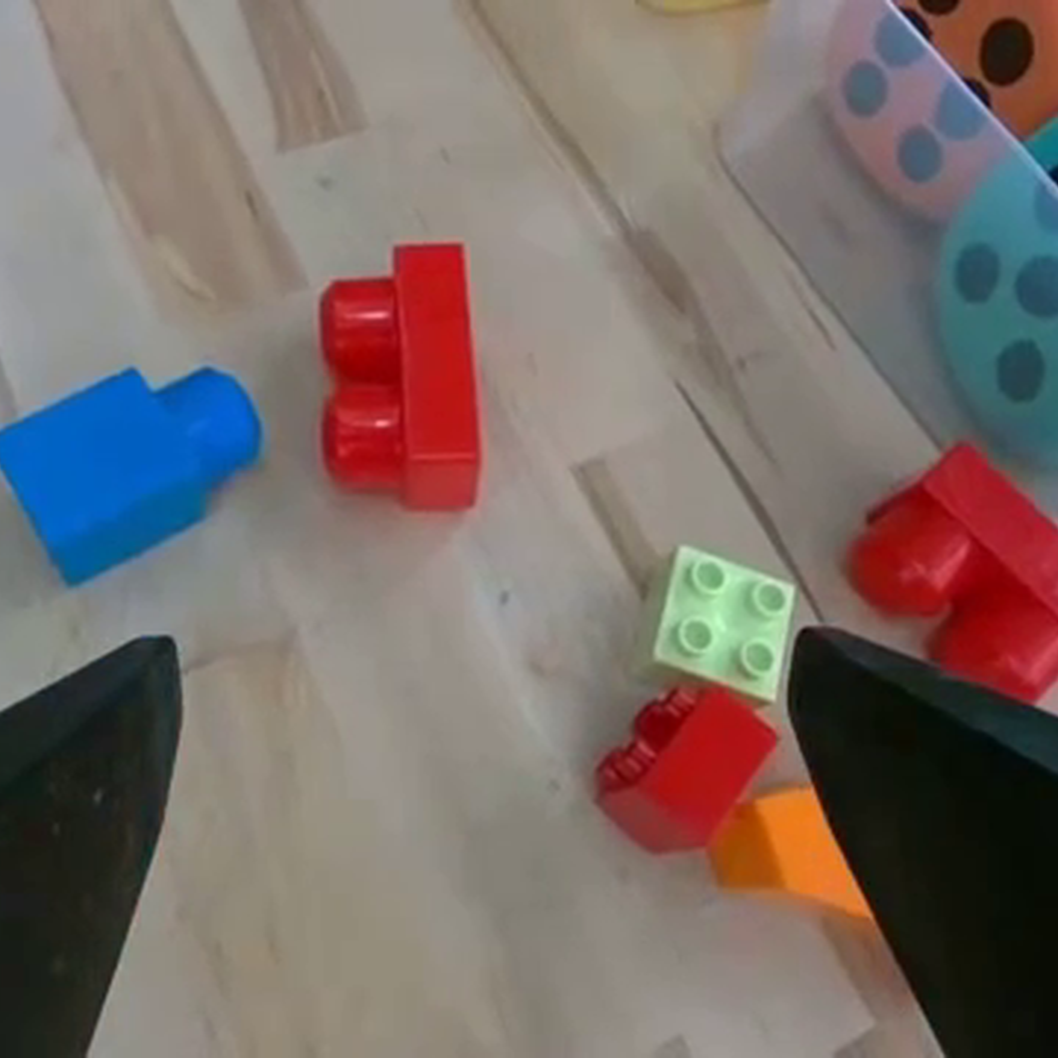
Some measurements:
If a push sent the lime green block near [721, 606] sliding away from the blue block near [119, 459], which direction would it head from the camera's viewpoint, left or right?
right
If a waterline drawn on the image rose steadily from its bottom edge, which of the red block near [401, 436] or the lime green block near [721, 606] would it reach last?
the red block
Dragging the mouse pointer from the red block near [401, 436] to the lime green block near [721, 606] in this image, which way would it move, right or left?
right
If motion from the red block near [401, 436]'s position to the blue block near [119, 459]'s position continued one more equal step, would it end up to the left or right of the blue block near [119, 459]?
left
